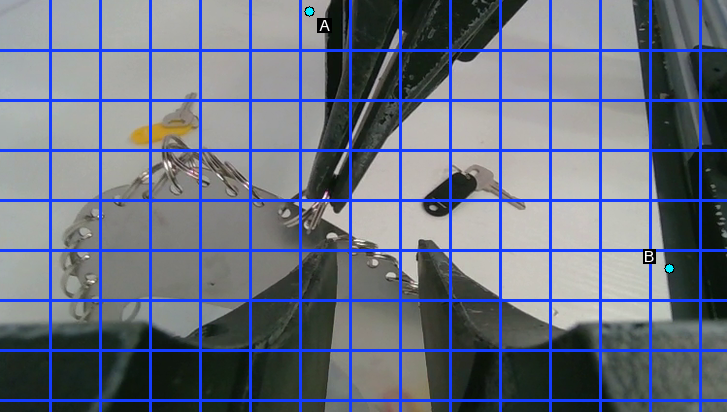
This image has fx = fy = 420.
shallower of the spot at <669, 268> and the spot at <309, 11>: spot at <669, 268>
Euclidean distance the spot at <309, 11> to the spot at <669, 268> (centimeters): 44
